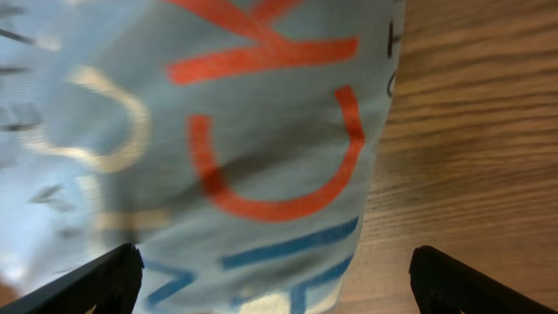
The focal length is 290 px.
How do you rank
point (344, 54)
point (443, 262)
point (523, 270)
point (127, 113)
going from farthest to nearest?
point (523, 270)
point (127, 113)
point (344, 54)
point (443, 262)

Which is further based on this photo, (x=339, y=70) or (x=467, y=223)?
(x=467, y=223)

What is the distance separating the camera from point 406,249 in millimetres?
178

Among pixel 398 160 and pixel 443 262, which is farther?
pixel 398 160

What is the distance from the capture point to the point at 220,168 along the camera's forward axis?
15.5 centimetres

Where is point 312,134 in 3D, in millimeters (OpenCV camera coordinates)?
(16, -11, 142)

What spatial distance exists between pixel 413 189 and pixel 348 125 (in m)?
0.05

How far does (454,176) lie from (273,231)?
103 millimetres

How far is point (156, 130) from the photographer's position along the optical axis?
14.8 cm

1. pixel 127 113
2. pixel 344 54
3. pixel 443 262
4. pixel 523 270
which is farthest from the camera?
pixel 523 270

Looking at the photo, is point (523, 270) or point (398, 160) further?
point (523, 270)

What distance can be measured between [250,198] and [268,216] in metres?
0.02

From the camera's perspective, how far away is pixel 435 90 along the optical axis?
131 millimetres

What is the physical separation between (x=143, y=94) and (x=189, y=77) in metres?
0.03

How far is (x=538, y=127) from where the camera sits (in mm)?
133

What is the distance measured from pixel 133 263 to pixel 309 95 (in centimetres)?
9.7

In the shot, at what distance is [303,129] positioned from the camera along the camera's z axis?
14.1 cm

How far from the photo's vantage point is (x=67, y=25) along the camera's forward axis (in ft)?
0.42

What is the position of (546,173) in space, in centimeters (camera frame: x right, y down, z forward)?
(13.2, 0.8, 14.3)

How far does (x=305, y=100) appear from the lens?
0.13 metres

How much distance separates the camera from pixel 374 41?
123mm

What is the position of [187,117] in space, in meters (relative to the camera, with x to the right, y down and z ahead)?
(-0.046, -0.020, 0.143)

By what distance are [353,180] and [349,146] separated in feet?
0.07
